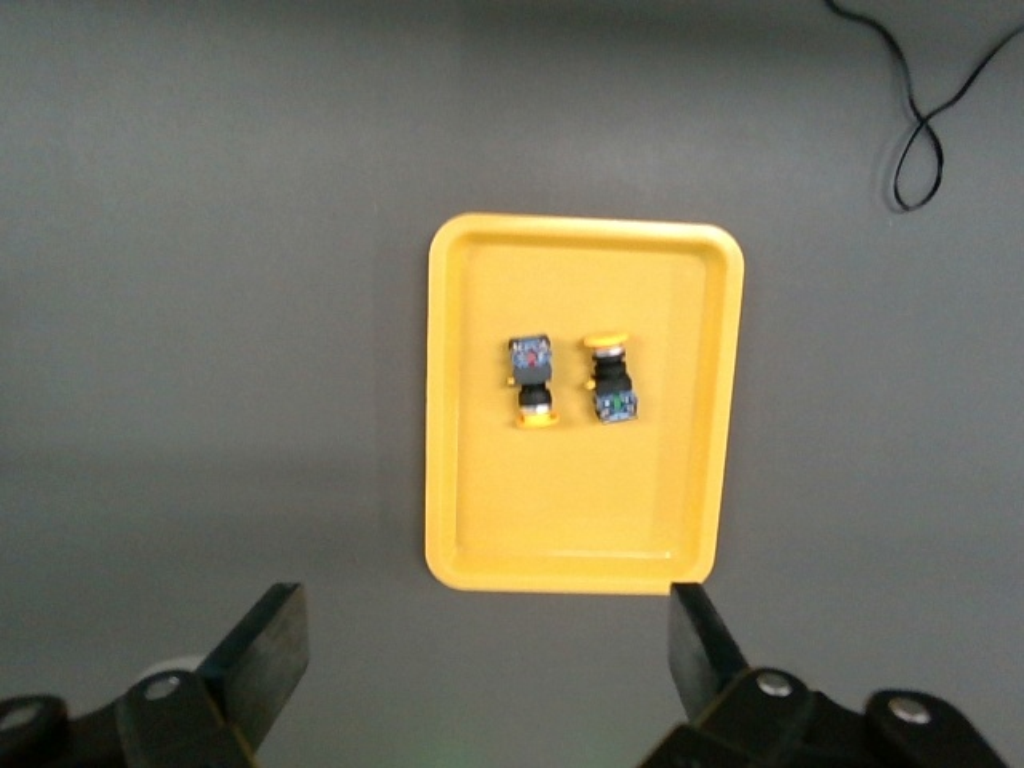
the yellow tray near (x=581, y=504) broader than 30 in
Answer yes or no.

No

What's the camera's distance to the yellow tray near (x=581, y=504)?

23.1 in

